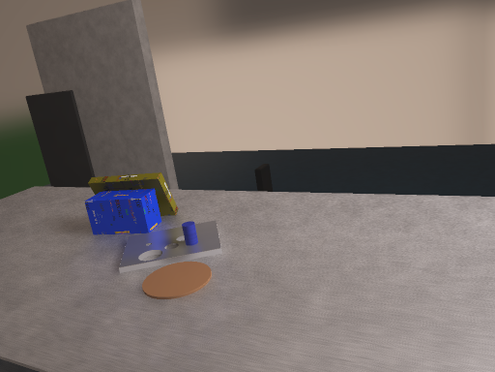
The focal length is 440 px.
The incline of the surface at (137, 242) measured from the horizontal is 0°.
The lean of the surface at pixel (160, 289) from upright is 90°.
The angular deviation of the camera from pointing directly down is 73°.
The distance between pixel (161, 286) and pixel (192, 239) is 12 cm.
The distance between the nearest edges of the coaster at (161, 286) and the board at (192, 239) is 1 cm.
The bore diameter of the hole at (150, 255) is 4 cm.
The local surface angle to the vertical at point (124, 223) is 0°.
